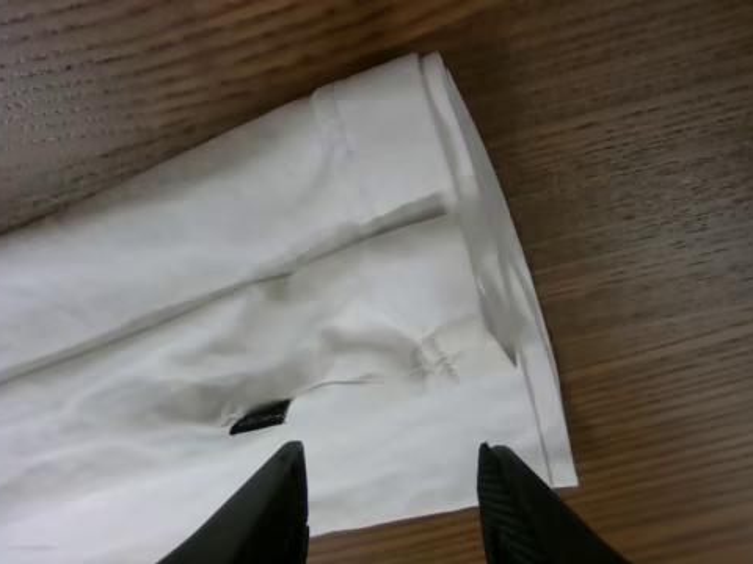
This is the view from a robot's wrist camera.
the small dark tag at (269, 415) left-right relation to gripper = left
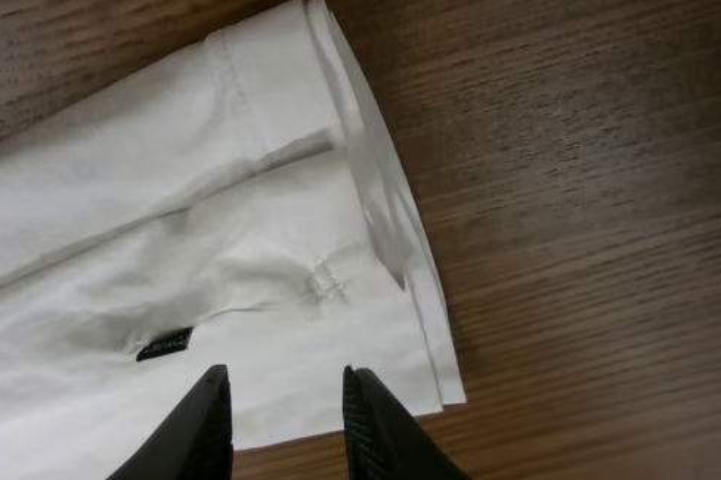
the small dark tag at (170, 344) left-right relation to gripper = left
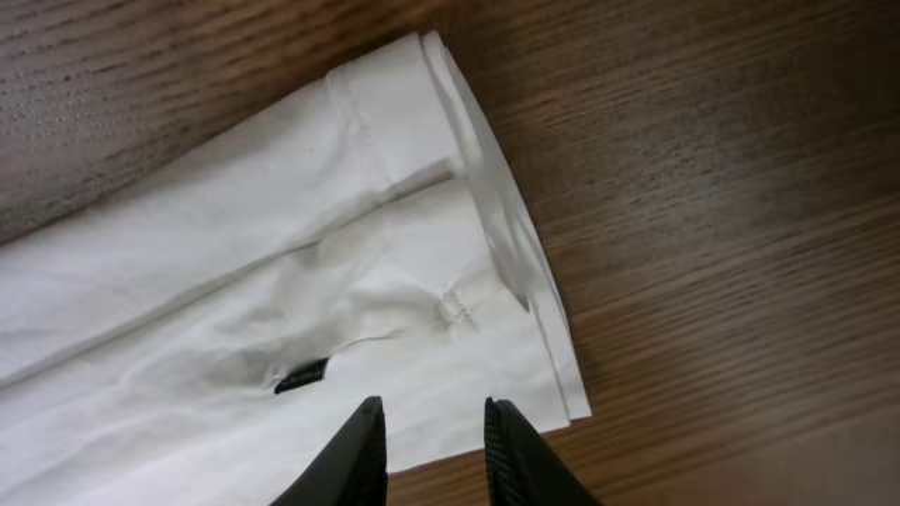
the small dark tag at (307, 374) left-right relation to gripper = left
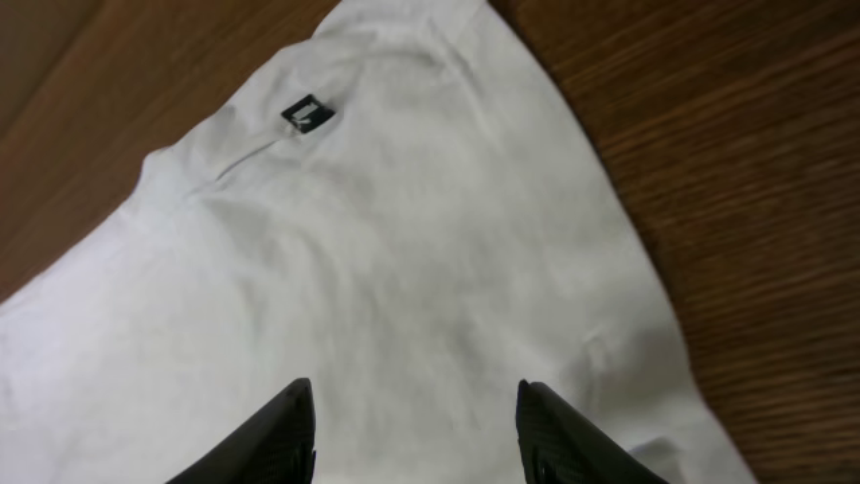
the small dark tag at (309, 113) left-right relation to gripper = left
